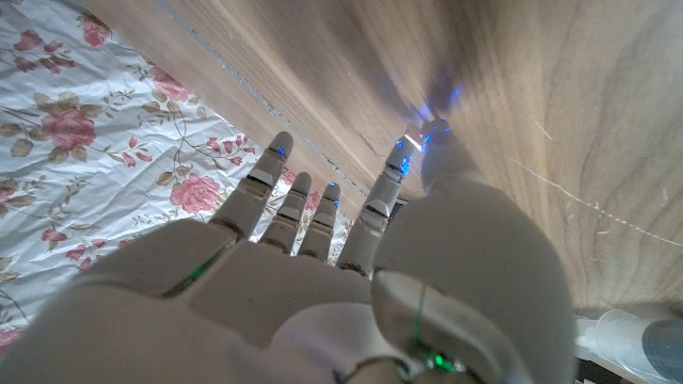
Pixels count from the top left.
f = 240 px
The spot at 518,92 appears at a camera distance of 103 mm.
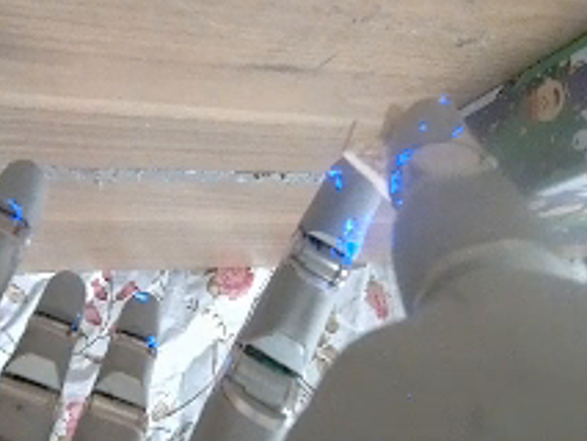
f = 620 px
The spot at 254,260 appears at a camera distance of 631 mm.
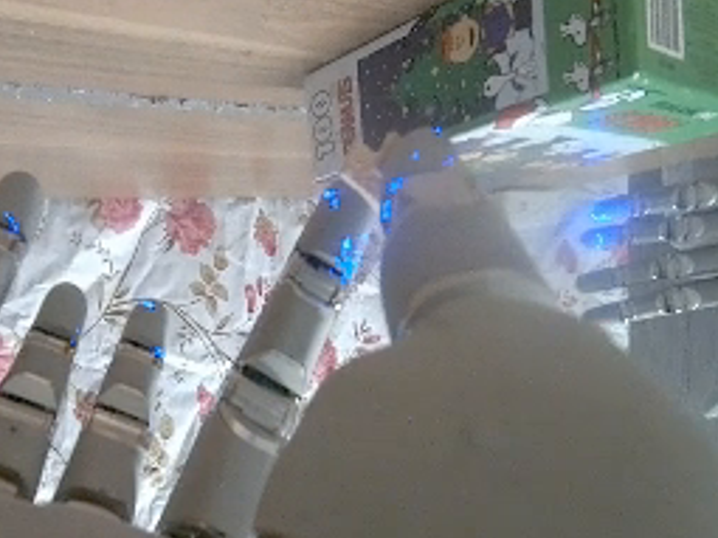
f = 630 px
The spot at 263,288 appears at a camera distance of 706 mm.
